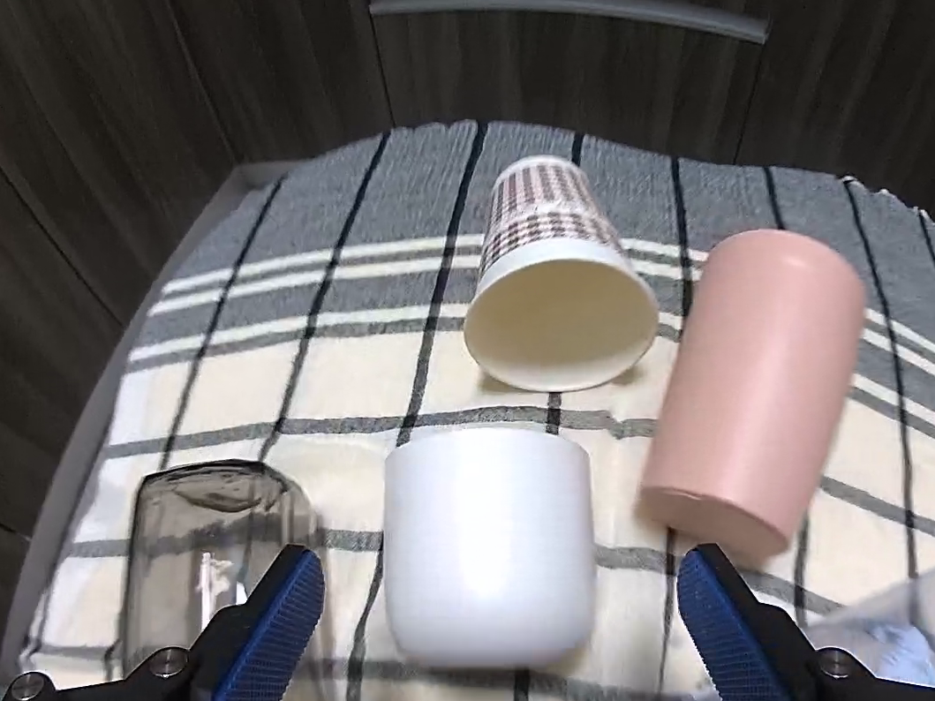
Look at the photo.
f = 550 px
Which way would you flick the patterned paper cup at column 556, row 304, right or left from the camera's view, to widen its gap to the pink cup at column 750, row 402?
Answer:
left
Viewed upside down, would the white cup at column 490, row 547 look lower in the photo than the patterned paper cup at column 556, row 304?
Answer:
no
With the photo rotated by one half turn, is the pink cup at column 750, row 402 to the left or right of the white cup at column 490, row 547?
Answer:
left
